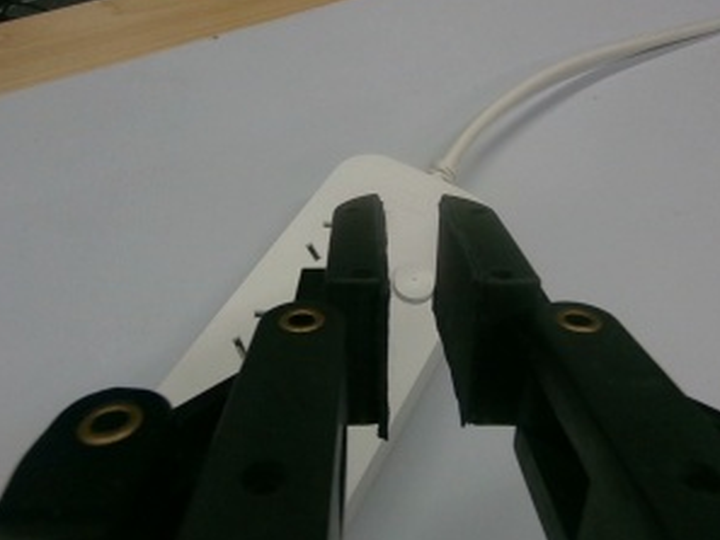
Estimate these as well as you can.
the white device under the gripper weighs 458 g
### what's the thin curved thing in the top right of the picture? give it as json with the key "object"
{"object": "cable"}

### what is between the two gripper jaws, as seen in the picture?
A round white button is between the two jaws.

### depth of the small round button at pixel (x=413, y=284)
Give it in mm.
About 177 millimetres

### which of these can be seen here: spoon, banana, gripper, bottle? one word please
gripper

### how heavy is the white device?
458 g

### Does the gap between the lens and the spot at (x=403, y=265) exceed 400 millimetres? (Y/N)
N

